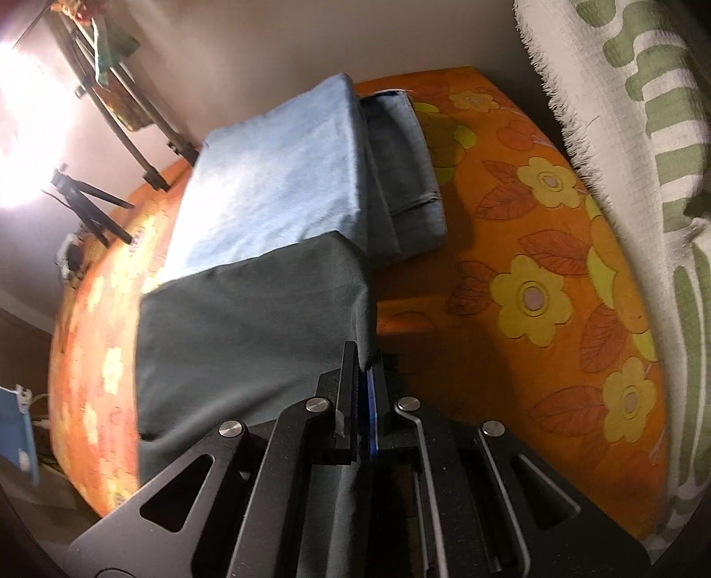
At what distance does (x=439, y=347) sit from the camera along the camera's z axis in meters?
0.181

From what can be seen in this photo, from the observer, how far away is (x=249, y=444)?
0.064 metres

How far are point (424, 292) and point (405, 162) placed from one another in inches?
4.52

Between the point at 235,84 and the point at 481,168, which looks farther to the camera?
the point at 235,84

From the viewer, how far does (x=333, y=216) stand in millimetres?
171

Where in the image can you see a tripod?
(84, 205)

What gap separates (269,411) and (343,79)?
1.053 ft

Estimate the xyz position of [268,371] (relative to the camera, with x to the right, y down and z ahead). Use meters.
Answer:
(-0.052, 0.054, 0.156)

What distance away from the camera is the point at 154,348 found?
0.196m

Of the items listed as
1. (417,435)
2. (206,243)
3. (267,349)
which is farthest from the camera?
(206,243)

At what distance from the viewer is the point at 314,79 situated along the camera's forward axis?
0.335 meters

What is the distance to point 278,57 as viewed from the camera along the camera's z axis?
11.40 inches

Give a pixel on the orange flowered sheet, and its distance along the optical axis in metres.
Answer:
[533,289], 0.175 metres

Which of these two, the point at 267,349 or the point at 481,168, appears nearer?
the point at 267,349

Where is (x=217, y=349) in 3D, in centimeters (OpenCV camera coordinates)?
(-9.7, 4.8, 17.4)

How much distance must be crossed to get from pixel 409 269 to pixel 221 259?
0.492ft

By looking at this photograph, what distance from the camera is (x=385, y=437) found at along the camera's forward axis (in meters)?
0.069

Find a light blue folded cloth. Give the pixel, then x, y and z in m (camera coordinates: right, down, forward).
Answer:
(276, 177), at (-0.068, -0.092, 0.221)

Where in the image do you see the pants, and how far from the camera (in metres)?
(249, 320), 0.169 metres

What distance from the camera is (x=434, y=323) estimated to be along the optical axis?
0.620ft

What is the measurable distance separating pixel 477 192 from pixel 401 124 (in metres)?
0.101
